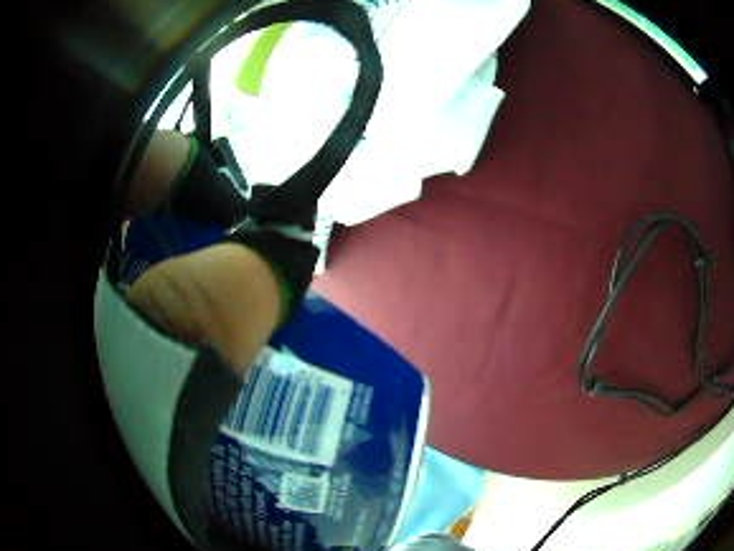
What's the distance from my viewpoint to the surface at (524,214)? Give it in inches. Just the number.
3.1

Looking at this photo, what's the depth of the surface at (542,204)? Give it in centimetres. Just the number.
6.9

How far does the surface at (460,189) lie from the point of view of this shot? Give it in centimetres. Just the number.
10.3

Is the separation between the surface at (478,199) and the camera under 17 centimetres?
Yes.

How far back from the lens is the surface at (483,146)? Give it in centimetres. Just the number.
8.4

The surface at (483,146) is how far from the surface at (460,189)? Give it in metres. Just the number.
0.030

